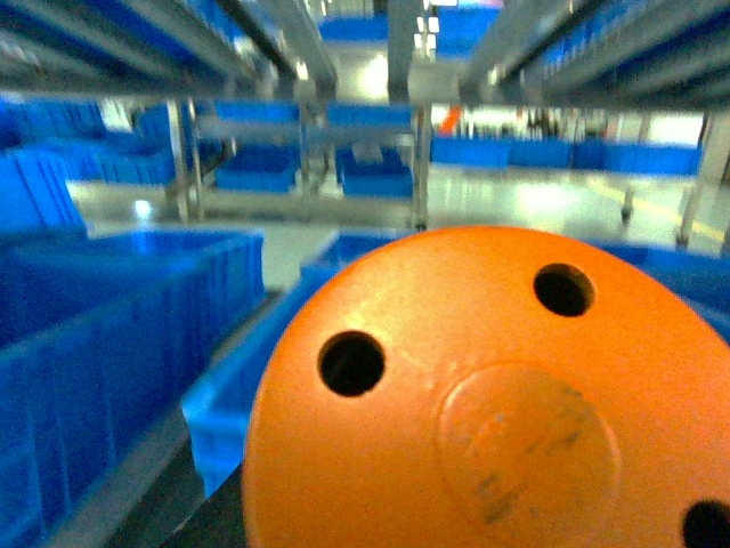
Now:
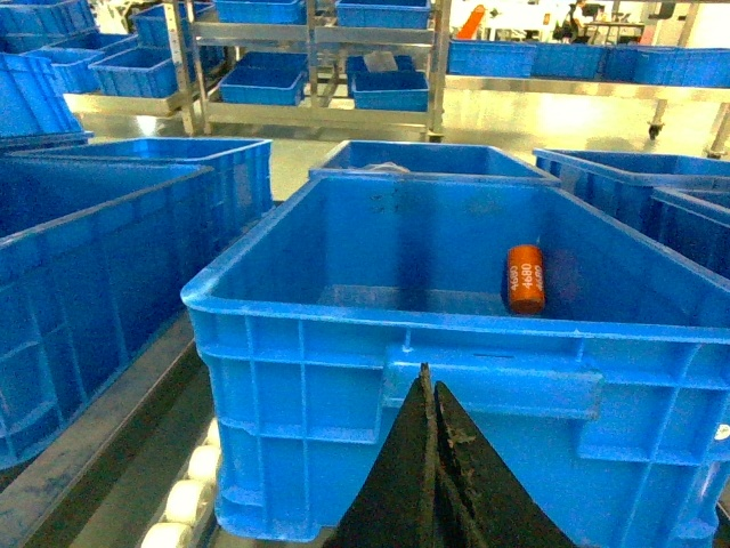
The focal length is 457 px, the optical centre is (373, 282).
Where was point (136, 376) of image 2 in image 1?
[123, 479]
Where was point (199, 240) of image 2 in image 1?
[191, 333]
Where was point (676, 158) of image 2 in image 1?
[645, 246]
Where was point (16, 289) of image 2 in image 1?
[16, 398]
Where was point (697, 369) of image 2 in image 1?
hidden
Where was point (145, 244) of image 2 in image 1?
[140, 343]
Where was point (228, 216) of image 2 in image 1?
[221, 304]
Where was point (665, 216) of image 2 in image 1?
hidden
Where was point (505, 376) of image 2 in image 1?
hidden
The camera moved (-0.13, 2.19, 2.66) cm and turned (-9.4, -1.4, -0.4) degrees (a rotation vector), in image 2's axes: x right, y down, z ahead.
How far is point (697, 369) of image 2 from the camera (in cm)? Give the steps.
Same point in image 1: hidden, so can't triangulate
Estimated depth ≈ 21.9 cm
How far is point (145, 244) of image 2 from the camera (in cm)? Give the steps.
Same point in image 1: (140, 343)
Lens distortion: small
Without the rotation = (140, 343) rotated by (9.4, 1.4, 0.4) degrees = (156, 266)
Parallax in y = 266 - 244 = 22 px
Pixels from centre = 266 - 282 = -16 px
Depth = (focal length * move down - pixels from centre * move ahead) / parallax = (457 * 2.19 - (-16) * 2.66) / 22 = (1000.83 - (-42.56)) / 22 = 1043.39 / 22 = 47.4 cm
